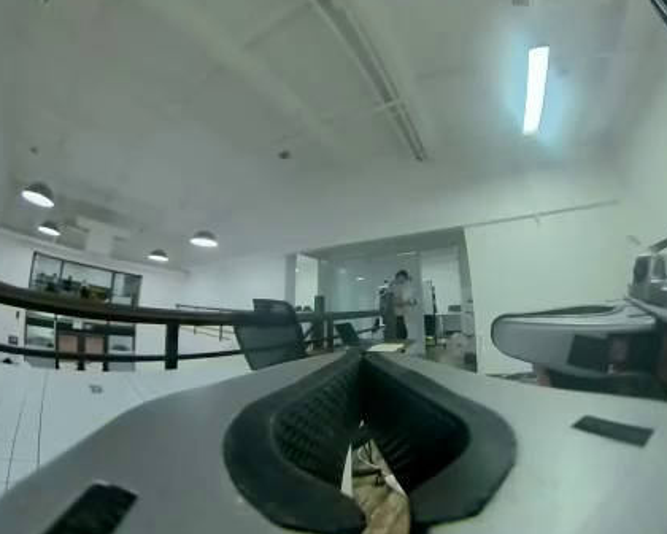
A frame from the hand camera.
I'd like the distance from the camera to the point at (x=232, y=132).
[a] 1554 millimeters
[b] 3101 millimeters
[b]
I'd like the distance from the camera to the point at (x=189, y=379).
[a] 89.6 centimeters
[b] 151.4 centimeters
[a]
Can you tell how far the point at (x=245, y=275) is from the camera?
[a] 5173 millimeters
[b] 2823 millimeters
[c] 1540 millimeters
[a]
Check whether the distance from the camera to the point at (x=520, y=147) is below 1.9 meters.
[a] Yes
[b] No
[b]
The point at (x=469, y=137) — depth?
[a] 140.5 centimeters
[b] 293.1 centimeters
[b]
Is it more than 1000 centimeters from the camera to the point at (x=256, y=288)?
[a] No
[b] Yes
[a]
